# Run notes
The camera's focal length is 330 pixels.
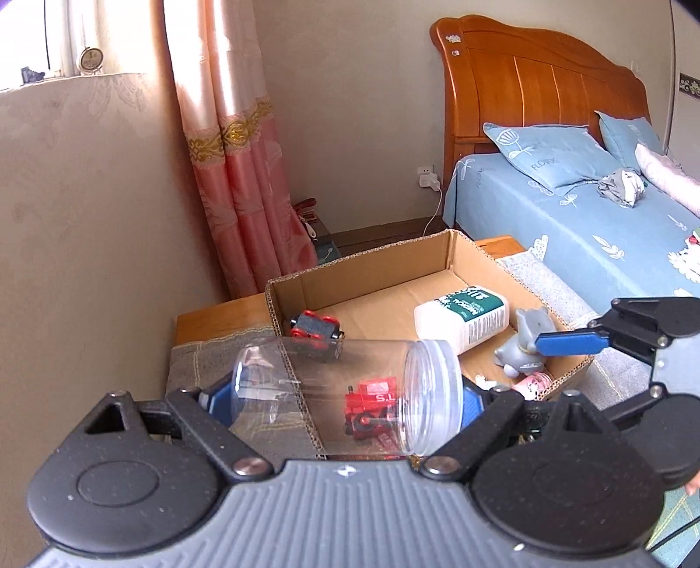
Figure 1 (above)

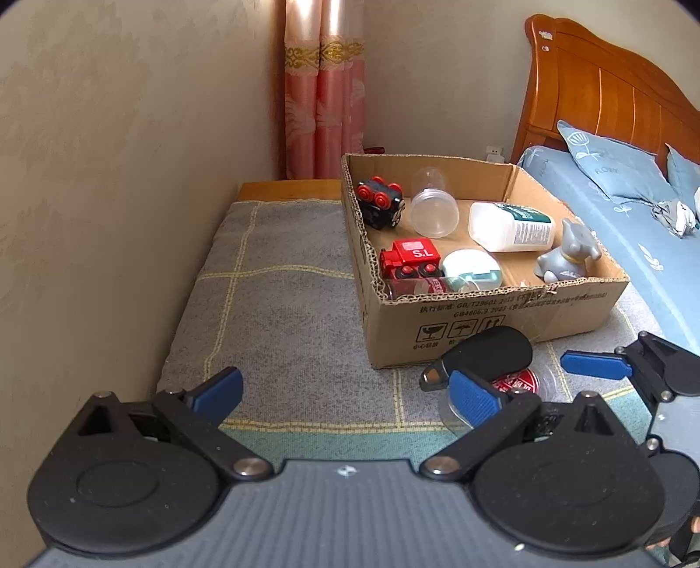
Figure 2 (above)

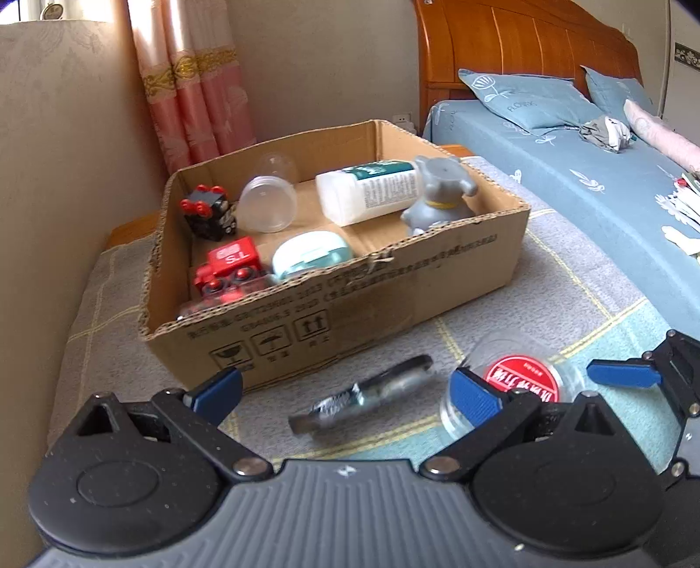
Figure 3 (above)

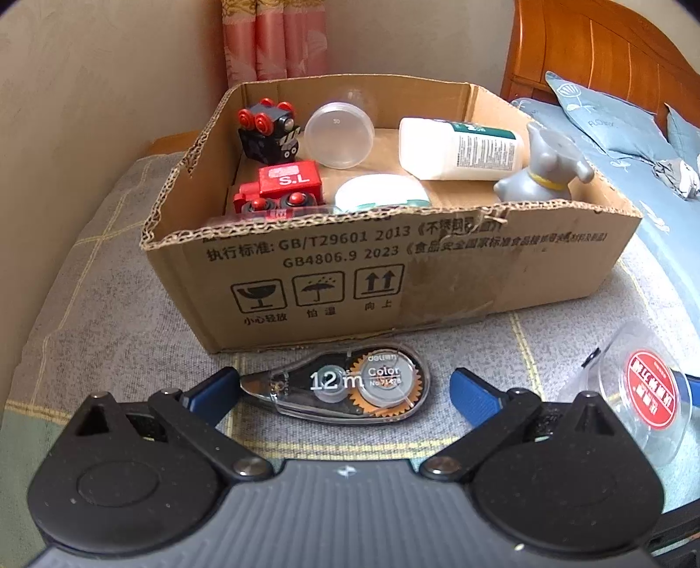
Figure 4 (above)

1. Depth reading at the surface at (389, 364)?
148 mm
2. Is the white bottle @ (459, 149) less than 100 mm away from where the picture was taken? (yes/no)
No
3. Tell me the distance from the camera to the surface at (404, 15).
881 mm
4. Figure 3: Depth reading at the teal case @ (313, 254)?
234 mm
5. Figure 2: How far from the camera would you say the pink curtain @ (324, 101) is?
614 mm
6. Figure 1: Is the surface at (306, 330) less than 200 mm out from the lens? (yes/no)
No
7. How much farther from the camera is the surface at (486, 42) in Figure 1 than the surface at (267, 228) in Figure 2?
606 mm
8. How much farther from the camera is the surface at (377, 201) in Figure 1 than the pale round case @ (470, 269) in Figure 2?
1185 mm
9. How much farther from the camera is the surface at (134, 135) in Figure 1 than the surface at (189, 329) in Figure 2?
85 mm
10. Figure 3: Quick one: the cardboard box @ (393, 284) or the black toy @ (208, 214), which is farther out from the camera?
The black toy
